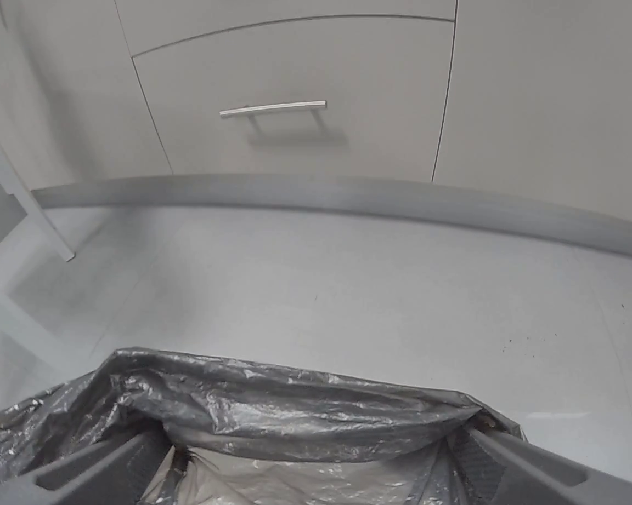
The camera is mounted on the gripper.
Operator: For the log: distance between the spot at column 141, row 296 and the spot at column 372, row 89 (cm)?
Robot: Straight line: 47.4 cm.
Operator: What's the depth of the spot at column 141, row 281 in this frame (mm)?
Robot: About 457 mm.
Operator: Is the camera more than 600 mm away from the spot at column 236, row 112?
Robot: No.
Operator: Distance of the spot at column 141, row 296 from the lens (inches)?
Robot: Roughly 17.0 in.
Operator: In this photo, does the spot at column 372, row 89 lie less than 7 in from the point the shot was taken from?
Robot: No.
